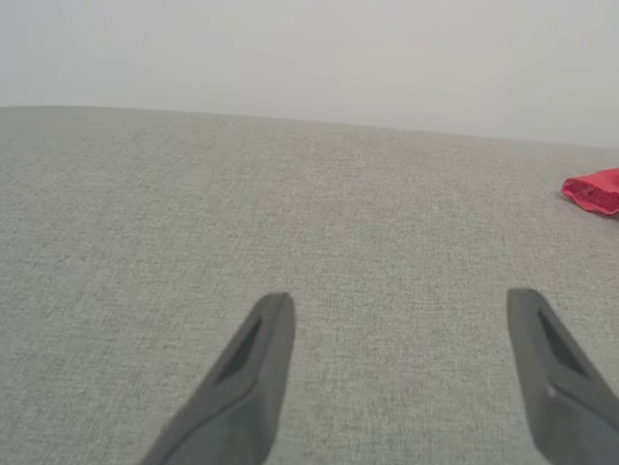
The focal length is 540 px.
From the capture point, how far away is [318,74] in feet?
2.117

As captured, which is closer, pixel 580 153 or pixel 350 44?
pixel 580 153

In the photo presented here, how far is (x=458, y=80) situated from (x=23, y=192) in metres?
0.465

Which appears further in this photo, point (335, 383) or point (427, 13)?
point (427, 13)

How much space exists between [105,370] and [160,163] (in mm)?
191

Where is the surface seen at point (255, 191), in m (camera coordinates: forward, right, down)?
(0.366, -0.034, -0.027)

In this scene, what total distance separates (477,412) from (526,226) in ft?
0.478

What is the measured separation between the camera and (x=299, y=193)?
0.365 m

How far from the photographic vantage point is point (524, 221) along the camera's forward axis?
1.088ft

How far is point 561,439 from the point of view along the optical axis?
0.241 ft

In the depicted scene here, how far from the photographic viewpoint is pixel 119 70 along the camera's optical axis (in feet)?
2.199

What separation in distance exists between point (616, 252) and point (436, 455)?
179mm

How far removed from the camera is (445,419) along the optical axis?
8.70 inches

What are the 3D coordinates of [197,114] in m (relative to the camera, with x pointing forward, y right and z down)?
(0.507, -0.099, -0.107)

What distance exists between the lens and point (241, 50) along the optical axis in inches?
25.21

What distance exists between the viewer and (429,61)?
0.622m

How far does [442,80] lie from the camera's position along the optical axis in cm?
63.2

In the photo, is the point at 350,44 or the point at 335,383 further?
the point at 350,44

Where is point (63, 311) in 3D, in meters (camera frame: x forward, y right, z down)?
(0.283, -0.116, 0.038)

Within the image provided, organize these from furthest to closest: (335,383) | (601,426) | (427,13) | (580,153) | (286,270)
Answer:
(427,13) → (580,153) → (286,270) → (335,383) → (601,426)

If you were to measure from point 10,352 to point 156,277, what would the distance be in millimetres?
70

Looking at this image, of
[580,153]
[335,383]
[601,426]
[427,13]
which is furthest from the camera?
[427,13]

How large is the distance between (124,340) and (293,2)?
460 mm
